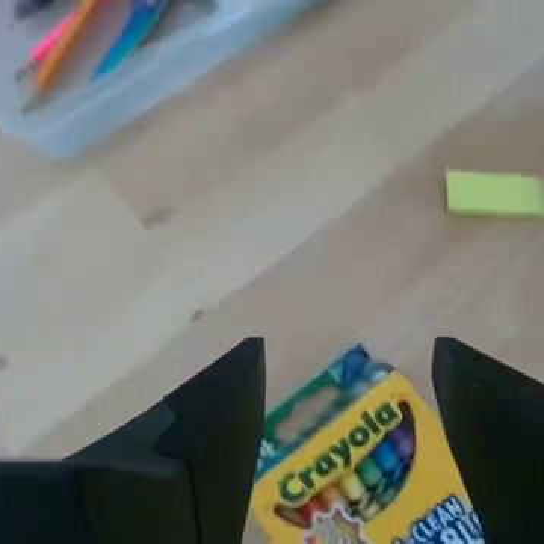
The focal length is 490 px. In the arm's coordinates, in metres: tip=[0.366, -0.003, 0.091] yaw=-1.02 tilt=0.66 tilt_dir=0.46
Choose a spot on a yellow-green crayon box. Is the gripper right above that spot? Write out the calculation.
Yellow-green crayon box: pixel (358, 481)
Where the gripper would land: (316, 395)
Gap right in the picture ≈ 0.013 m
Gap up in the picture ≈ -0.032 m
Picture right, in the arm's axes = (cos(yaw), sin(yaw)) = (cos(-1.02), sin(-1.02)) = (0.523, -0.852)
Picture up, in the arm's axes = (-sin(yaw), cos(yaw)) = (0.852, 0.523)
Move = gap right · picture right + gap up · picture up = 0.013 · (0.523, -0.852) + (-0.032) · (0.852, 0.523) = (-0.020, -0.028) m
Goal = tip + move = (0.366, -0.003) + (-0.020, -0.028) = (0.346, -0.031) m
Length of the move = √((-0.020)² + (-0.028)²) = 0.034 m
Lined up (within 0.02 m)? 0.034 ≥ 0.02, so no
